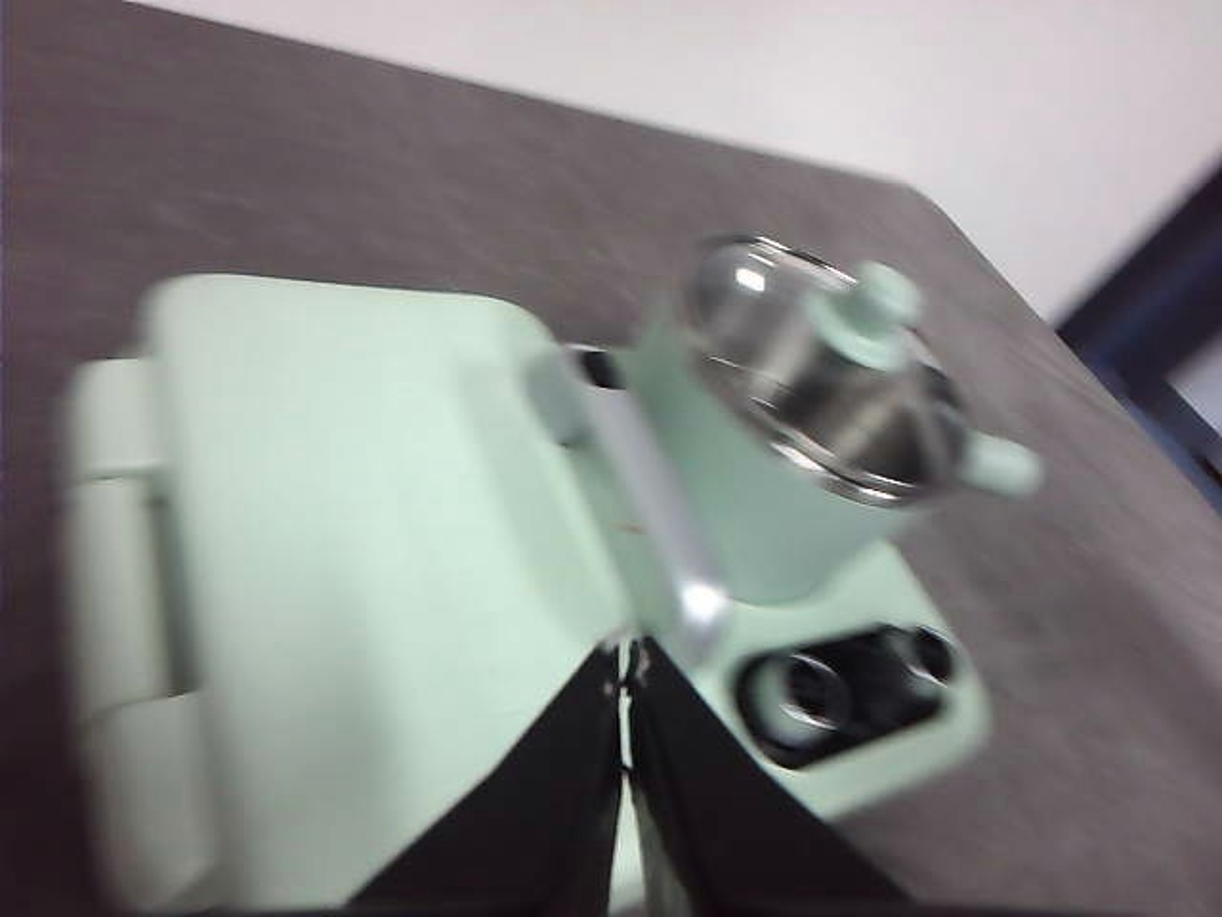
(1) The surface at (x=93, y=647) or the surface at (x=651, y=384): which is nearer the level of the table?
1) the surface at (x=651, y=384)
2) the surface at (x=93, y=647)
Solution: 2
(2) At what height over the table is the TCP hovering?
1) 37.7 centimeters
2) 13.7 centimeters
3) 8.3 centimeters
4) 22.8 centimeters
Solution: 4
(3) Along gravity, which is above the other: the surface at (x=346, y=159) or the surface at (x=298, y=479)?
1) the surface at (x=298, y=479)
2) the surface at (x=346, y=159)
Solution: 1
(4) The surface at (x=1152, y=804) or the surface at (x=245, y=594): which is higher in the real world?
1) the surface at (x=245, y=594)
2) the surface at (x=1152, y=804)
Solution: 1
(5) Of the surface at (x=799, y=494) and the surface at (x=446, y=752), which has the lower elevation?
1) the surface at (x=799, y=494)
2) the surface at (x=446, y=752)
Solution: 2
